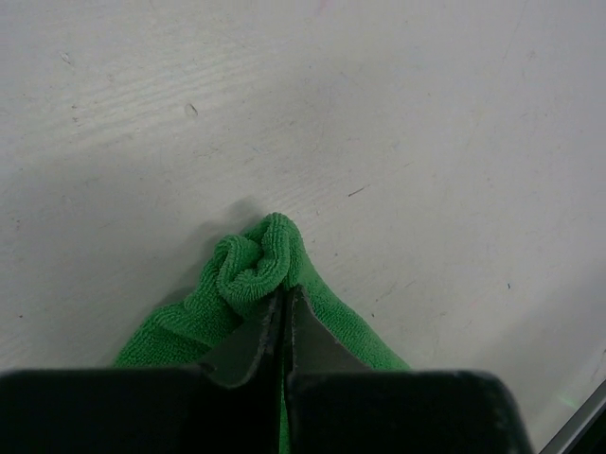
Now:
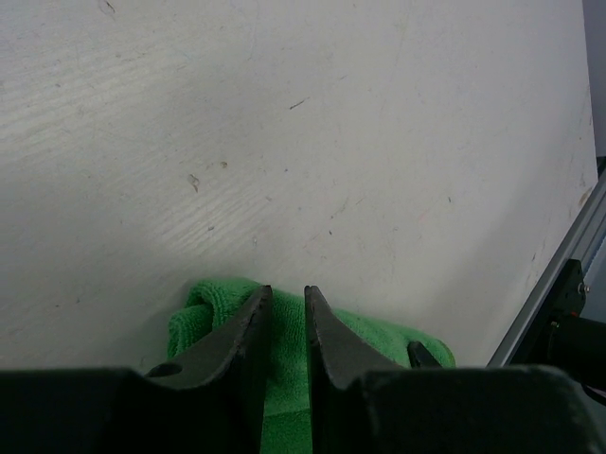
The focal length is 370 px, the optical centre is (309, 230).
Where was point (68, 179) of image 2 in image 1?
[138, 258]
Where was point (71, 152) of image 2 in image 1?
[143, 236]
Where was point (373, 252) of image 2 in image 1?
[415, 335]
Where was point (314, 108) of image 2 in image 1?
[373, 194]
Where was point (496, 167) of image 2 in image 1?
[570, 253]
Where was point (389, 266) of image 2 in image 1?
[431, 350]
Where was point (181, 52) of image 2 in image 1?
[251, 146]
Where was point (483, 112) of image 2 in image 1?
[561, 194]
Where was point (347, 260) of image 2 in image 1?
[386, 342]
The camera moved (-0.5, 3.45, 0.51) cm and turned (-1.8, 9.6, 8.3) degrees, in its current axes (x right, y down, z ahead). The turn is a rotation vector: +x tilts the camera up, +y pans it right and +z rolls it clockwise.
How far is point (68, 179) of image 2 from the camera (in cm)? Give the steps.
Same point in image 1: (138, 258)
Lens distortion: small
With the camera's turn undone = (138, 258) rotated by (1.8, -9.6, -8.3) degrees = (62, 280)
Parallax in y = 280 − 179 = 101 px
Pixels from centre = 280 − 230 = 50 px
Depth = (focal length × move down − pixels from centre × move ahead) ÷ parallax = (370 × 3.45 − 50 × 0.51) ÷ 101 = (1276.5 − 25.5) ÷ 101 = 1251 ÷ 101 = 12.4 cm
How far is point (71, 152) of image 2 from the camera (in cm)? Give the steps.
Same point in image 1: (143, 236)
Lens distortion: small
With the camera's turn undone = (143, 236) rotated by (1.8, -9.6, -8.3) degrees = (64, 255)
Parallax in y = 255 − 152 = 103 px
Pixels from centre = 255 − 230 = 25 px
Depth = (focal length × move down − pixels from centre × move ahead) ÷ parallax = (370 × 3.45 − 25 × 0.51) ÷ 103 = (1276.5 − 12.75) ÷ 103 = 1263.75 ÷ 103 = 12.3 cm
